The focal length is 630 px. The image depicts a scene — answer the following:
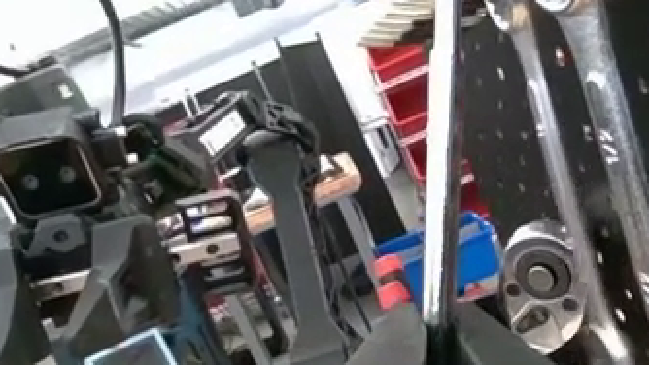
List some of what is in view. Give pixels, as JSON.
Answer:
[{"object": "wrench", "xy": [434, 98]}]

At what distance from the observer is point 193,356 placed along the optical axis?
8.175 ft

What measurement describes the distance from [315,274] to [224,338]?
2.059 meters

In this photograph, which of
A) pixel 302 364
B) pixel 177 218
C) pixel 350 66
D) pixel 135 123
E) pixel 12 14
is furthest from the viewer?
pixel 12 14

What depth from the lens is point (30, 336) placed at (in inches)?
11.80

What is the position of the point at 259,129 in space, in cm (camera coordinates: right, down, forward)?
(-6.8, -5.6, 68.2)

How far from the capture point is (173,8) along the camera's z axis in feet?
13.546

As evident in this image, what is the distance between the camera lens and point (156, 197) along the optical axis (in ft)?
1.476

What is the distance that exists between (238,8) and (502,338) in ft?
14.095

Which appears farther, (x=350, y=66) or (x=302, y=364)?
(x=350, y=66)

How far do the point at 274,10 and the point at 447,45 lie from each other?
4.213 meters

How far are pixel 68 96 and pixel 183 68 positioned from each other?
3.905 metres

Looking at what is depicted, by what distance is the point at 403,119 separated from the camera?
3275 millimetres

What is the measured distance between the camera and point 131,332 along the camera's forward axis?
30.6 cm

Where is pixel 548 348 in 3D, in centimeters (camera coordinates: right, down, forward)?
(9.1, 6.7, 24.3)

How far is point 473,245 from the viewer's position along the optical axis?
2473 mm

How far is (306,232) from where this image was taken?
687mm

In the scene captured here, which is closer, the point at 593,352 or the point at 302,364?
the point at 593,352
